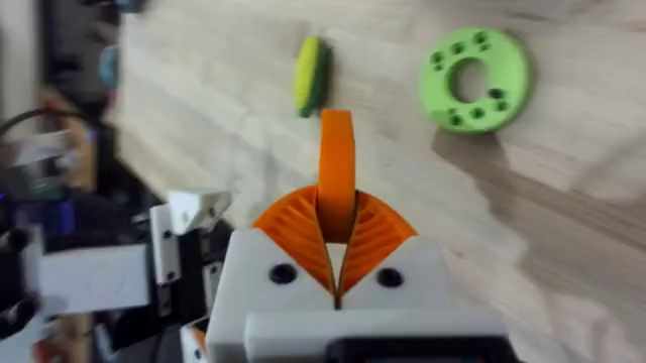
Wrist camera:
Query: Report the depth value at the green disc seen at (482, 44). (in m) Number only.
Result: 0.297
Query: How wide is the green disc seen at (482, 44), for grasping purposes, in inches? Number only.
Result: 3.5
